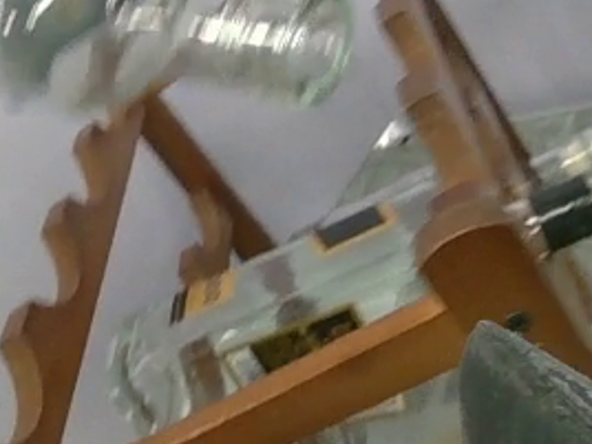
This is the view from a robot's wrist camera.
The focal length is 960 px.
The camera sees point column 531, row 85 at a depth of 87.2 cm.
The offset in depth of point column 202, row 387 relative to point column 80, row 40 is 23.8 cm.
Point column 275, row 217 appears at a camera distance of 86.5 cm.
Seen from the camera, point column 102, row 182 lies at a depth of 55.4 cm.
